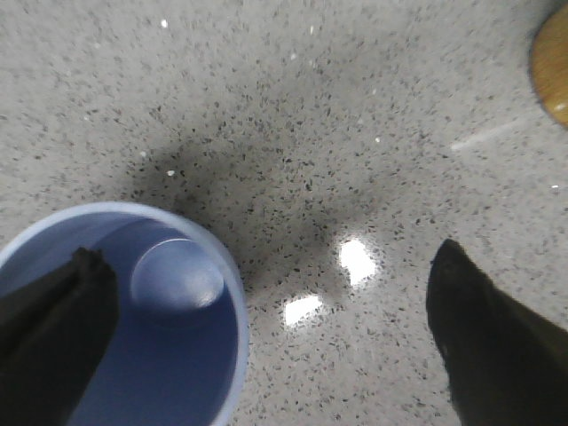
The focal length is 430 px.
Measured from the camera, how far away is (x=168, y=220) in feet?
0.420

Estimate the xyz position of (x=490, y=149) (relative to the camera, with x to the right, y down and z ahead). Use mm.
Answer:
(112, -24, 239)

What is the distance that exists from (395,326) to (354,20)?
0.167 metres

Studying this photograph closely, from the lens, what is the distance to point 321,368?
0.227 meters

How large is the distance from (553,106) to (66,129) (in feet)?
0.851

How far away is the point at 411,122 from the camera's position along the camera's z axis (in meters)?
0.238

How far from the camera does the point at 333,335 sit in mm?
228

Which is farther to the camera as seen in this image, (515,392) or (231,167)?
(231,167)

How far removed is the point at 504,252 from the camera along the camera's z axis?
9.26 inches

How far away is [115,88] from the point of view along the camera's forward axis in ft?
0.764

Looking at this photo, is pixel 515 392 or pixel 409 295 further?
pixel 409 295

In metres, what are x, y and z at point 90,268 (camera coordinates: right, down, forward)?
(-0.039, 0.015, 0.088)

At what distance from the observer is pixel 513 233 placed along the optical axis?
0.775 ft

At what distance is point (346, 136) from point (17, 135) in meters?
0.173

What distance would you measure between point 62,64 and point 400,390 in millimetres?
247

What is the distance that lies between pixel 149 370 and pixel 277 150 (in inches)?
4.79

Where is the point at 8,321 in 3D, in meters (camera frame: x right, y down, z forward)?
(-0.043, 0.020, 0.068)

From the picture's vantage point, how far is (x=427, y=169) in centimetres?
23.6

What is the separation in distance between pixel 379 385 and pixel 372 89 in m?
0.158

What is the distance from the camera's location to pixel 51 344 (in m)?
0.075

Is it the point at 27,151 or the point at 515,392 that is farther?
the point at 27,151
